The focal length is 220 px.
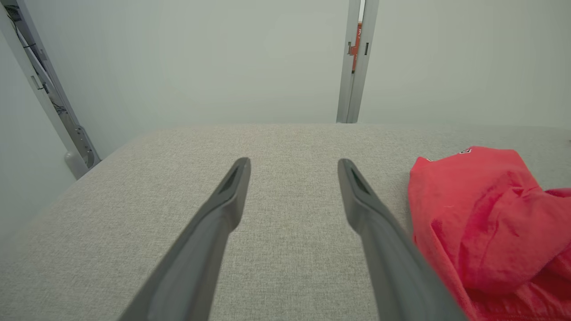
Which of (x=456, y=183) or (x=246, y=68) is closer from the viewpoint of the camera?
(x=456, y=183)

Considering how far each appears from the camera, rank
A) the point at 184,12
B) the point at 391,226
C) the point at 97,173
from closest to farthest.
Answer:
the point at 391,226 → the point at 97,173 → the point at 184,12

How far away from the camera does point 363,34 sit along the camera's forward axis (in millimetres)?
638

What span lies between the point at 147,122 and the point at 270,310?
2.761 feet

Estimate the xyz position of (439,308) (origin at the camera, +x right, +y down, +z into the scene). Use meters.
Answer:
(0.036, 0.036, 0.048)

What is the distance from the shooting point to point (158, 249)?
21.5 centimetres

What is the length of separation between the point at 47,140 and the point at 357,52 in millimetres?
916

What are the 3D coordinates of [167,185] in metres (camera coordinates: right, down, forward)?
(-0.162, 0.044, 0.297)

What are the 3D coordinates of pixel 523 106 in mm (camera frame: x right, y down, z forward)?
(853, -168, 737)

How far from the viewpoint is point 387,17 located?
0.610 metres

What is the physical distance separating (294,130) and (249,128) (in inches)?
3.75

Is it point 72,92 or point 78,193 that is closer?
point 78,193

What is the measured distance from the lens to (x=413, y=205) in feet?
0.715

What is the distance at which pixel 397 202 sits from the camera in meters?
0.256

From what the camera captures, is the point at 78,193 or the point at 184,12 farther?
the point at 184,12

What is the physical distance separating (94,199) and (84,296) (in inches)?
5.76

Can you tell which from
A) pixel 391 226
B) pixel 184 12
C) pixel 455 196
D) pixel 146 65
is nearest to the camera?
pixel 391 226

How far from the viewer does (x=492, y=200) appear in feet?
0.564

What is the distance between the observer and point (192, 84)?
0.725m

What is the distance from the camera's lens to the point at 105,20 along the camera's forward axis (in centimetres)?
62.2

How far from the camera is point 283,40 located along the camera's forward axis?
0.650 meters

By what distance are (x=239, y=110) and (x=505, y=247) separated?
736 millimetres

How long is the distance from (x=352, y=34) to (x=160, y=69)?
2.015 feet
